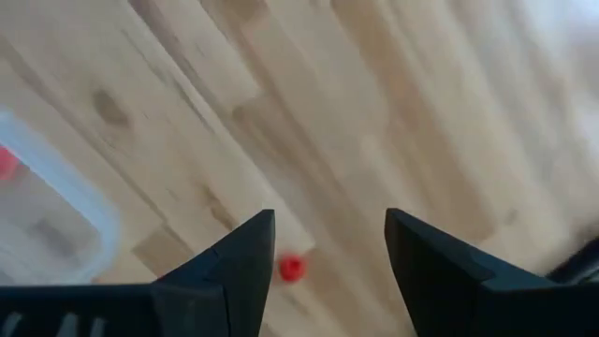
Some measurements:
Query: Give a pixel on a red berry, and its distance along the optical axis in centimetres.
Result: x=292, y=268, 30.1 cm
